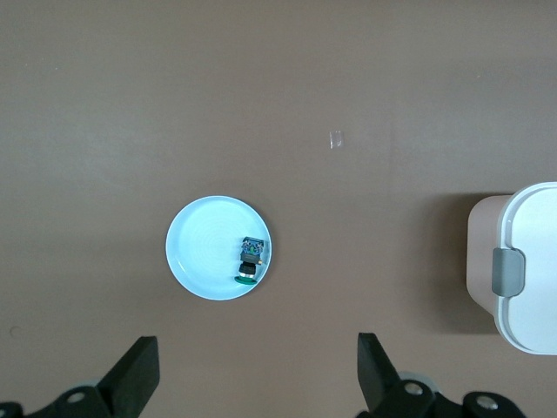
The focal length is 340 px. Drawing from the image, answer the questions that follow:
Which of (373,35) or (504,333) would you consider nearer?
(504,333)

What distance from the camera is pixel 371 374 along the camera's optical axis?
12.5 cm

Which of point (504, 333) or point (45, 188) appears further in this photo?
point (45, 188)

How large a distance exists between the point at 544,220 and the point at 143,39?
66.8 centimetres

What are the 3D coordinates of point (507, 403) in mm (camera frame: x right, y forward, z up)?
(64, 94, -54)

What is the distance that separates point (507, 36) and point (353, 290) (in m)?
0.503

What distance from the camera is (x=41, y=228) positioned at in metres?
0.602

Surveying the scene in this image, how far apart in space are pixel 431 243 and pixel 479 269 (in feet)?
0.293

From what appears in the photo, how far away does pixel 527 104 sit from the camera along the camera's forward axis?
0.568 meters

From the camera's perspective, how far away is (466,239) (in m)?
0.589

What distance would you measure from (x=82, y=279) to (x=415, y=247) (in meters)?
0.602

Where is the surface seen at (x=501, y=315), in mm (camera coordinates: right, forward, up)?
(299, 453, -139)

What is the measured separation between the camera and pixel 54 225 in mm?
602

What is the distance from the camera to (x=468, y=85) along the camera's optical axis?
22.37 inches

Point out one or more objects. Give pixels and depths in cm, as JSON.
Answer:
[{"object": "blue plate", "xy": [200, 252], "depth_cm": 59.7}]

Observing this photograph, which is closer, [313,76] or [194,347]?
[313,76]

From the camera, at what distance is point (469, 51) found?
564 mm

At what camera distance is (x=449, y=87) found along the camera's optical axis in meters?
0.569
